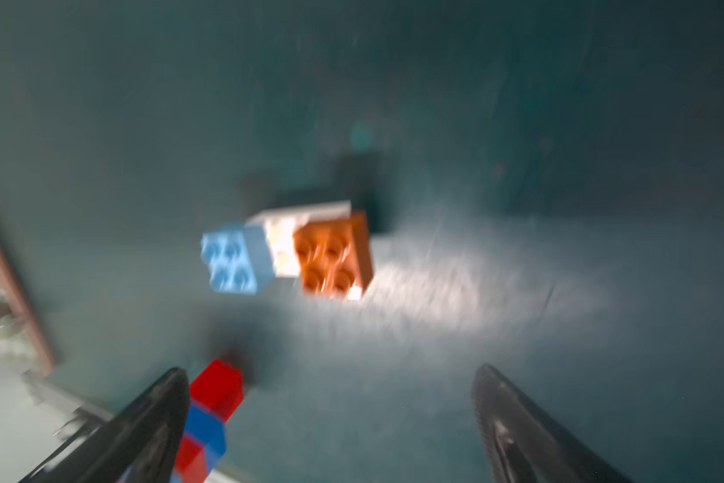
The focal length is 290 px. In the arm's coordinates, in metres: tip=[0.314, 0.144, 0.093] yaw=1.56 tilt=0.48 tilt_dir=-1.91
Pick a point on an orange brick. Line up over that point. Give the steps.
Orange brick: at (332, 242)
Spot straight below the gripper: (387, 274)
Offset right in the image ≈ -0.017 m
Offset up in the image ≈ 0.029 m
Image right, in the arm's axes = (cos(yaw), sin(yaw)) = (cos(1.56), sin(1.56)) = (0.011, 1.000)
Image up, in the arm's axes = (-sin(yaw), cos(yaw)) = (-1.000, 0.011)
Move = offset right × image right + offset up × image up = -0.017 × (0.011, 1.000) + 0.029 × (-1.000, 0.011) = (-0.029, -0.017) m
New position = tip + move = (0.314, 0.144) + (-0.029, -0.017) = (0.285, 0.127) m
Length of the move = √((-0.029)² + (-0.017)²) = 0.034 m
Lined up to begin with (within 0.02 m)? 0.034 ≥ 0.02, so no
